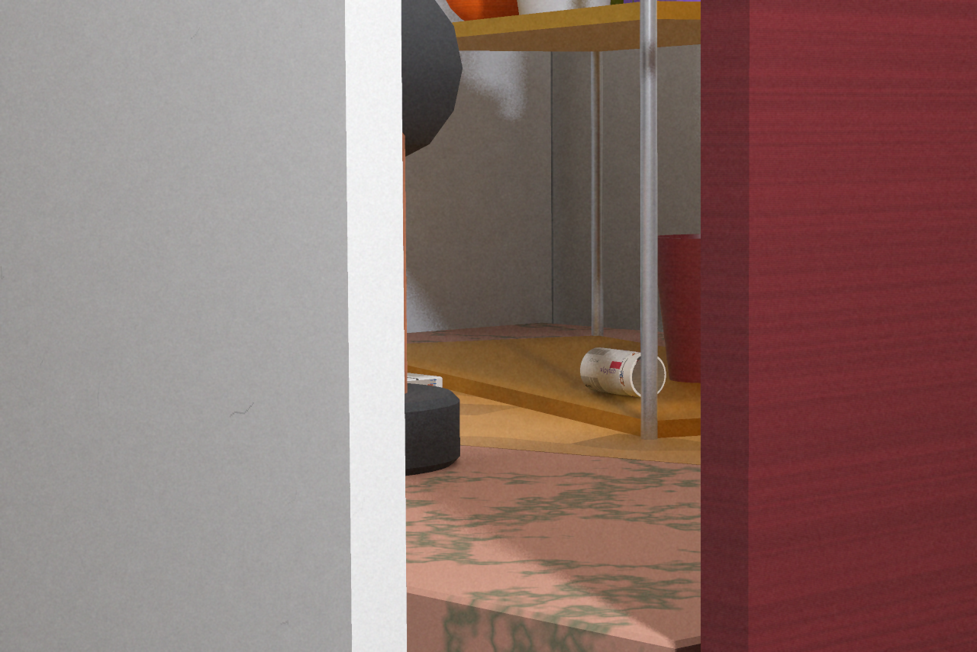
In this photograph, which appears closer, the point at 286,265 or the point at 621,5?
the point at 286,265

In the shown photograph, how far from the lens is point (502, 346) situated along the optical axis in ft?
5.842

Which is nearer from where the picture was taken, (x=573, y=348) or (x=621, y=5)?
(x=621, y=5)

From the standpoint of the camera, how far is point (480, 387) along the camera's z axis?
152.9 centimetres

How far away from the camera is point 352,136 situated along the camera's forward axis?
68.5 cm

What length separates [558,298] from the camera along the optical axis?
2.142 m

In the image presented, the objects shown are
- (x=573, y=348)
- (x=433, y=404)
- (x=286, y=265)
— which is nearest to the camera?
(x=286, y=265)

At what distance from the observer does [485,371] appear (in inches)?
62.84

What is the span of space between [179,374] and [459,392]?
81.4cm

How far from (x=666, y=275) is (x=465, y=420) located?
182 mm

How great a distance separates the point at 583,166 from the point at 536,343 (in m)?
0.342

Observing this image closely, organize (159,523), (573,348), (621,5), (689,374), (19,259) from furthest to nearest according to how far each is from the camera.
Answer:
(573,348) → (689,374) → (621,5) → (19,259) → (159,523)

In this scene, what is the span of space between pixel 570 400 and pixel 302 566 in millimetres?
720

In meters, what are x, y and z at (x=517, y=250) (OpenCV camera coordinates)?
(0.024, -0.064, 2.097)

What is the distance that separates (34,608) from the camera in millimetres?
821

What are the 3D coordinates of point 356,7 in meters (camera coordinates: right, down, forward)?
(-0.036, -0.088, 0.684)

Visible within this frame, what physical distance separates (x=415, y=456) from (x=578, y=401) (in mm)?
250

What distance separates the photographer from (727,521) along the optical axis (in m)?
0.764

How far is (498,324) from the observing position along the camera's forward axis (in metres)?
2.087

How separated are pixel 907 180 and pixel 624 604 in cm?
18.0

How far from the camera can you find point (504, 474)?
118.9 centimetres

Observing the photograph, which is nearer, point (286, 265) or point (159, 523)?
point (286, 265)

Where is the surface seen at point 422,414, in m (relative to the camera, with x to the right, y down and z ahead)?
(-0.032, 0.042, 1.186)
